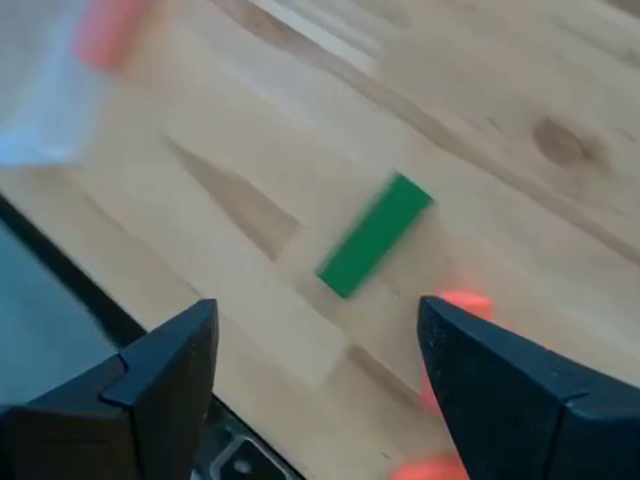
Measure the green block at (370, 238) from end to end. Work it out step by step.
True span ≈ 7.5 cm
Edges: (331, 287), (415, 185)
Span in the image = √((415 - 331)² + (287 - 185)²) = 132 px
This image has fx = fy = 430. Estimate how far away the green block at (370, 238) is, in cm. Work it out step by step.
Distance = focal length · true span / span in the image = 430 · 7.5 / 132 = 24.4 cm
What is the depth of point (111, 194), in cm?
32.0
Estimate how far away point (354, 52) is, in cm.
25.5
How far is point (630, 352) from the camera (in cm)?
21.8
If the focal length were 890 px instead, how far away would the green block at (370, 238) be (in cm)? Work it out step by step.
Distance = focal length · true span / span in the image = 890 · 7.5 / 132 = 50.6 cm
